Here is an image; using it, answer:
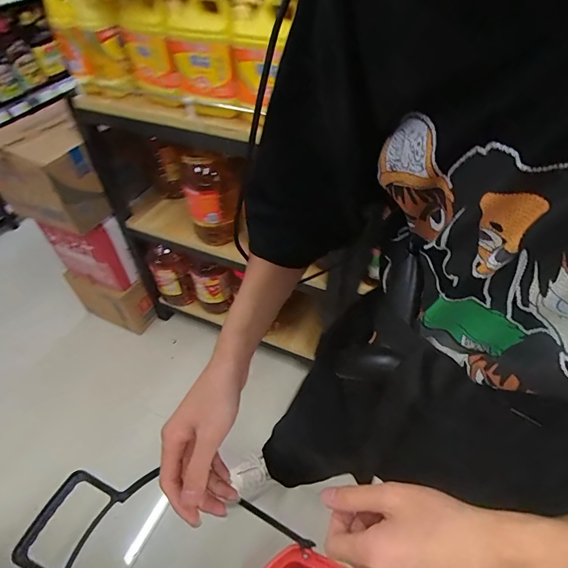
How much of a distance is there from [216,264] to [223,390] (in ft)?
2.981

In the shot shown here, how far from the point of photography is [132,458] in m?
1.383

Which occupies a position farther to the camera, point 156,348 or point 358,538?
point 156,348

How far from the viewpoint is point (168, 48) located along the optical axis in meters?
0.755

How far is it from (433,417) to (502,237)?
0.621 feet

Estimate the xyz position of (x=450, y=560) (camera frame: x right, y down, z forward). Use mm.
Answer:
(117, 194, 259)

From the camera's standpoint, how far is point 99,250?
121.6cm

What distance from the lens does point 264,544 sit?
109.3cm

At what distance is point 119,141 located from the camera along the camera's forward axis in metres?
1.107

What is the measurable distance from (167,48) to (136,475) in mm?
1382

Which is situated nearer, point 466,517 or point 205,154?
point 466,517

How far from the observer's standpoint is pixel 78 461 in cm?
129.5

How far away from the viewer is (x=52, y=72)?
6.650 feet

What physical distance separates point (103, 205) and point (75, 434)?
809 millimetres

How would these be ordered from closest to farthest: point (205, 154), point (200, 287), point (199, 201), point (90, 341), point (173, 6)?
point (173, 6) → point (205, 154) → point (199, 201) → point (200, 287) → point (90, 341)

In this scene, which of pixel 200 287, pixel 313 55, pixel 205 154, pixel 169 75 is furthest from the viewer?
pixel 200 287

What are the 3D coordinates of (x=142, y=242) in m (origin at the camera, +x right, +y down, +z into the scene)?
(-0.475, -0.140, 1.243)

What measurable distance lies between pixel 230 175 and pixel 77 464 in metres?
1.135

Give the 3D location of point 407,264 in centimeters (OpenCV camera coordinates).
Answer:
(12.5, -2.0, 37.3)

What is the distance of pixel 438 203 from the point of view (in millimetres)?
280

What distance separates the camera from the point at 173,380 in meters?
1.452

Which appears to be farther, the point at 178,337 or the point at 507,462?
the point at 178,337

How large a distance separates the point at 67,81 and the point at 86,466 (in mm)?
2079
